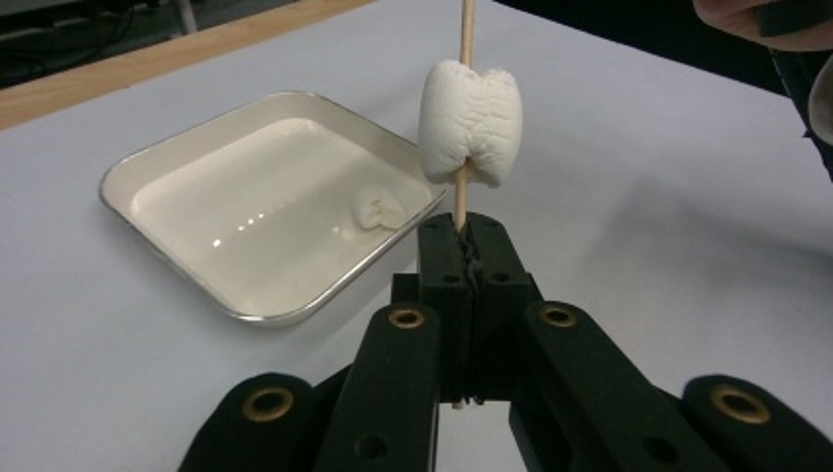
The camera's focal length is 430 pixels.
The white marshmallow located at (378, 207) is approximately twenty-nine millimetres in width.
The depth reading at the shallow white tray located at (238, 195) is two hundred fifty-one millimetres.
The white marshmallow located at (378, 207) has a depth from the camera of two hundred fifty-two millimetres.
